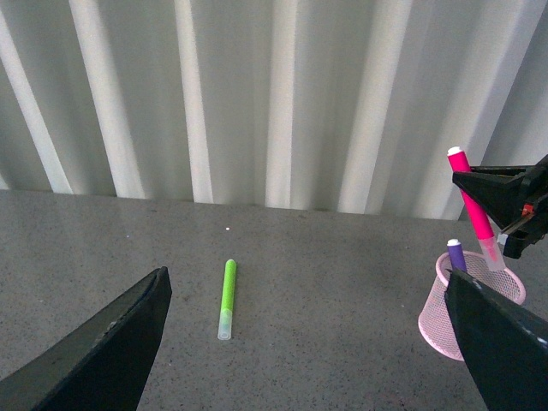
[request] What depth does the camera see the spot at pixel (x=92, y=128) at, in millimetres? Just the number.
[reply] 646
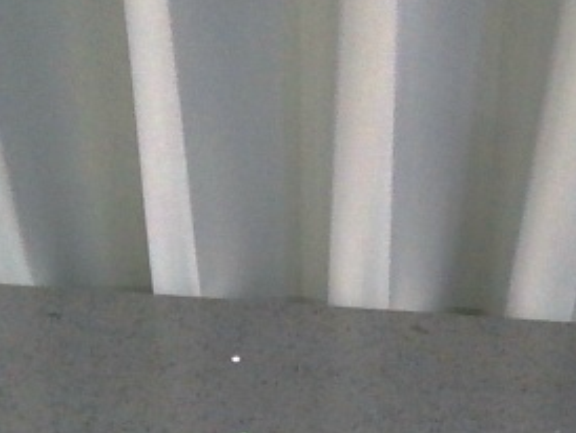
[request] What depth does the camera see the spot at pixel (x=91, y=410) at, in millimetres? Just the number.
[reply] 551
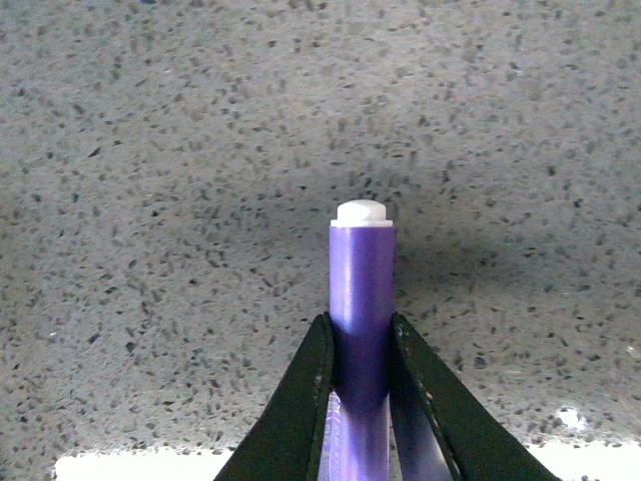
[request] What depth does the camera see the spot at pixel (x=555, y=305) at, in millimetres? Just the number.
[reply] 102
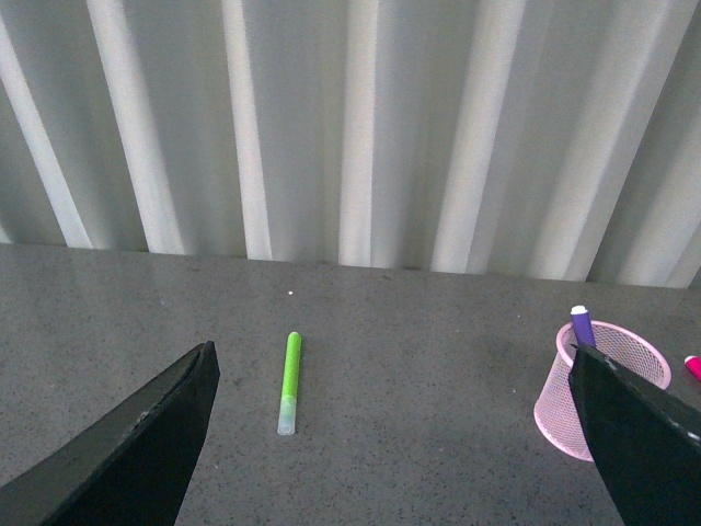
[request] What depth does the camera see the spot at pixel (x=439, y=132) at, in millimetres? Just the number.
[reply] 591
